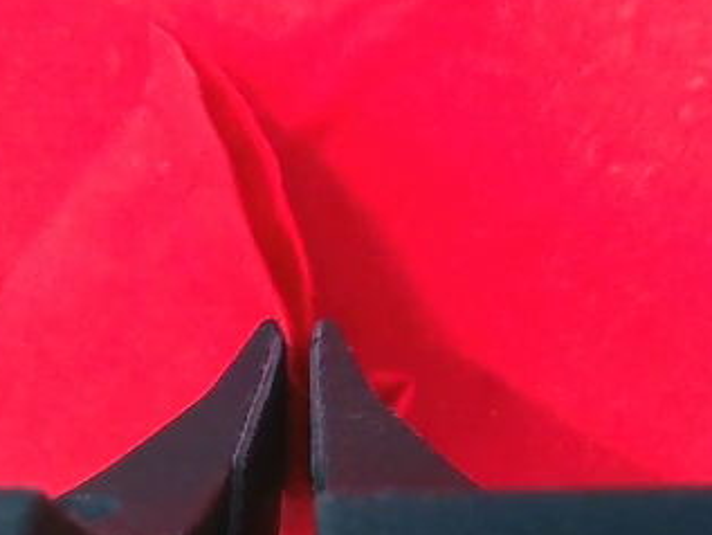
So how far away from us is pixel (445, 79) in this picture? No need to be exact.
Answer: about 21 cm
Which is nearest the camera out of pixel (508, 428) and pixel (198, 405)?
Answer: pixel (198, 405)
Work out how far pixel (162, 140) is from the camera's viewpoint. No need to be exact.
Answer: about 23 cm
Give the depth of pixel (425, 219) relative to the camera. No need to be exact.
Answer: about 21 cm
